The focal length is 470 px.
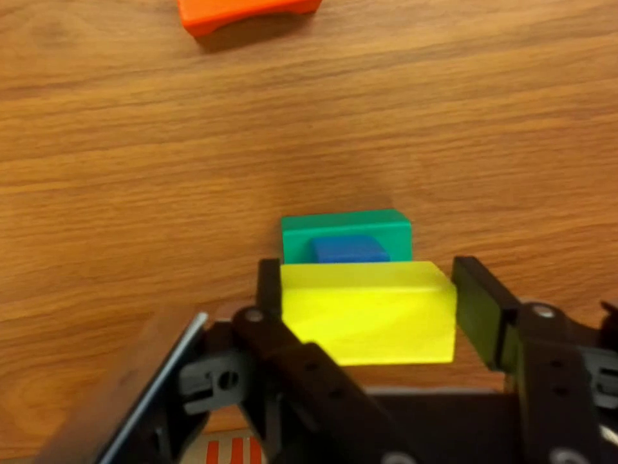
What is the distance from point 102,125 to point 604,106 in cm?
24.7

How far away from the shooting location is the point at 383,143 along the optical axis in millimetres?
238

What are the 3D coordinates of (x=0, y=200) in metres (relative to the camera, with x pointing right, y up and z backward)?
(-0.154, 0.016, -0.231)

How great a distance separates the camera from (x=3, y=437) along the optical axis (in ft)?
0.864

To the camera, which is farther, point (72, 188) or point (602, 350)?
point (72, 188)

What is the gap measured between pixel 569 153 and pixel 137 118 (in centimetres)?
21.7

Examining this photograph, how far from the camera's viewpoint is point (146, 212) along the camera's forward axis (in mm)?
238

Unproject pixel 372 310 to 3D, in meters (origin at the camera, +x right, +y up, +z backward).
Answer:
(0.021, -0.026, -0.156)

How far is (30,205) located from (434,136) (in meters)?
0.206

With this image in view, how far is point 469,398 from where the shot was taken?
95mm

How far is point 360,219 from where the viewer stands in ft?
0.750

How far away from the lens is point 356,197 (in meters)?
0.243

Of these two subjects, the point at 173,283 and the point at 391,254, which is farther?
the point at 173,283

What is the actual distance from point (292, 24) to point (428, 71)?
0.069 m

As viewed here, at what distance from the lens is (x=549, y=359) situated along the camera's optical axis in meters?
0.098

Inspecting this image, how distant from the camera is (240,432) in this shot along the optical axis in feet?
0.906

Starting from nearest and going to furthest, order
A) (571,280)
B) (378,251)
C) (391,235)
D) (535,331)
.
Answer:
1. (535,331)
2. (378,251)
3. (391,235)
4. (571,280)

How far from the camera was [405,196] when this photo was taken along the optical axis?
0.245m

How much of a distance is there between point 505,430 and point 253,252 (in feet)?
0.571

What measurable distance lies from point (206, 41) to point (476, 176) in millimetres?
149

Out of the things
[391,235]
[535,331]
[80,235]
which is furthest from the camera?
[80,235]

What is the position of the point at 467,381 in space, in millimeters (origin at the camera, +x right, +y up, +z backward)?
(90, -86, -273)

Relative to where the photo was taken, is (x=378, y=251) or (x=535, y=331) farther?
(x=378, y=251)
